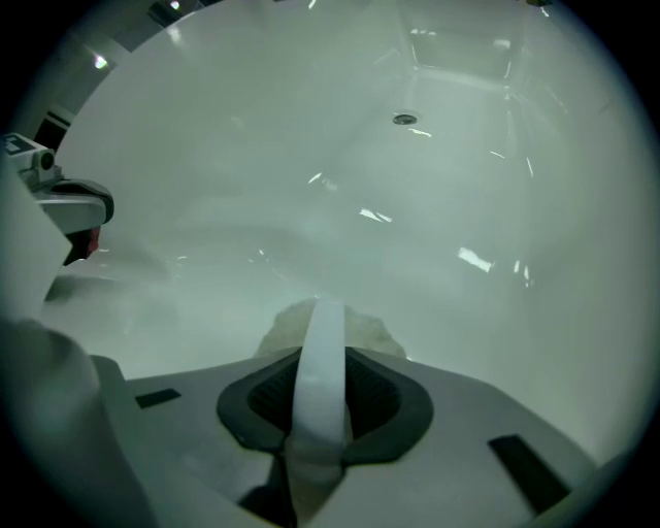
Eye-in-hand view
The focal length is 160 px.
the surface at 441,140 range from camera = 0.239 m
